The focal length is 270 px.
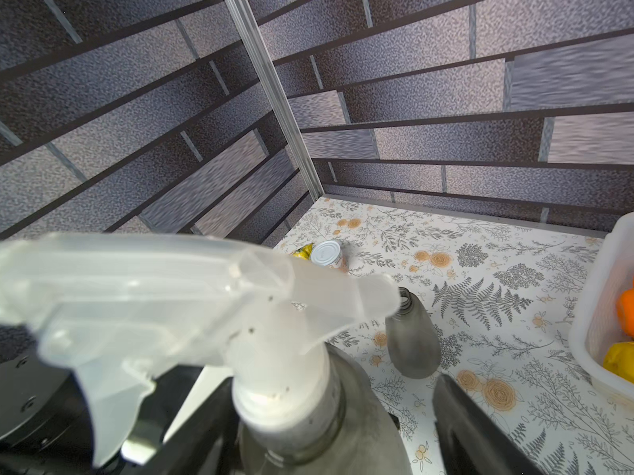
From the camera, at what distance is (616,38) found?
1.091 feet

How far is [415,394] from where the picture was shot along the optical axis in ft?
1.286

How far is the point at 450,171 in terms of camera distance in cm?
59.9

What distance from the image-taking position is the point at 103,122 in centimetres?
52.7

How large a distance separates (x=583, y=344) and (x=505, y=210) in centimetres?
36.9

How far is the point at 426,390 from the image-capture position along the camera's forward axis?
0.391m

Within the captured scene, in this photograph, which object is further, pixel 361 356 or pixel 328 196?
pixel 328 196

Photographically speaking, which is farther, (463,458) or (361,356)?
(361,356)

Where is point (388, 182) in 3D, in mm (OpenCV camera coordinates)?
(204, -143, 736)

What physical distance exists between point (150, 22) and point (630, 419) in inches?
37.55

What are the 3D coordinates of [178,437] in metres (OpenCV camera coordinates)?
(-0.035, 0.048, 0.070)

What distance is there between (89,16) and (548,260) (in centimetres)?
90.4

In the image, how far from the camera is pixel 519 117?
455mm

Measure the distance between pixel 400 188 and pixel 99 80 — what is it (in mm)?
675

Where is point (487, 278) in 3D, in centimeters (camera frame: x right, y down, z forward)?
(32.0, 7.1, 47.7)

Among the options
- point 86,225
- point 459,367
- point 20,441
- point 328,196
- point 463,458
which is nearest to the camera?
point 463,458

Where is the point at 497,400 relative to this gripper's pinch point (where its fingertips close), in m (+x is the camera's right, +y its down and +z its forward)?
(0.243, 0.158, 0.254)

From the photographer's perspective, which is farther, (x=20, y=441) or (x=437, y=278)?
(x=437, y=278)

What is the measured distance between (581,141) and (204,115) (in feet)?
2.482

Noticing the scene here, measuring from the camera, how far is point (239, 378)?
0.231 feet

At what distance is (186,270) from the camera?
5.8cm

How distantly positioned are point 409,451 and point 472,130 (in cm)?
53.5

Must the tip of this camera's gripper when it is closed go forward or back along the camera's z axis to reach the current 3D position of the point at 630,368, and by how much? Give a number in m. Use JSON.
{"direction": "forward", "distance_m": 0.174}

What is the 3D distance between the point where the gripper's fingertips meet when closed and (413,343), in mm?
305

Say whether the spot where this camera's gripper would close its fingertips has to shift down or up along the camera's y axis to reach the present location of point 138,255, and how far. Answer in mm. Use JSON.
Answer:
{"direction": "up", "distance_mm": 48}

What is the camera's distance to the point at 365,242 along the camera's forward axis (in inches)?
26.22

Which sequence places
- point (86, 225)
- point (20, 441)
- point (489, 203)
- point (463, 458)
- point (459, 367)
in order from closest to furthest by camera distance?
point (463, 458)
point (20, 441)
point (459, 367)
point (86, 225)
point (489, 203)
